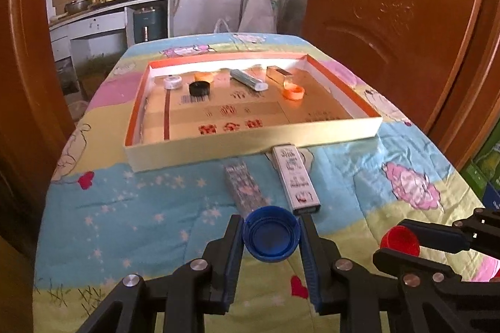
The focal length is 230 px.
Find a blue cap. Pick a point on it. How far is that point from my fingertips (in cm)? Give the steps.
Where the fingertips would meet: at (272, 221), depth ≈ 13.1 cm
Blue cap: at (271, 233), depth ≈ 11.7 cm
Forward = object depth - fingertip depth = 11.7 - 13.1 = -1.4 cm
Right of the fingertips ≈ 0.0 cm
Down from the fingertips ≈ 0.3 cm
Total distance = sqrt(forward^2 + right^2 + down^2) = sqrt((-1.4)^2 + 0.0^2 + 0.3^2) = 1.4 cm
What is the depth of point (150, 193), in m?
0.18
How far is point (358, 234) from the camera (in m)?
0.18
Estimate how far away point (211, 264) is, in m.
0.08
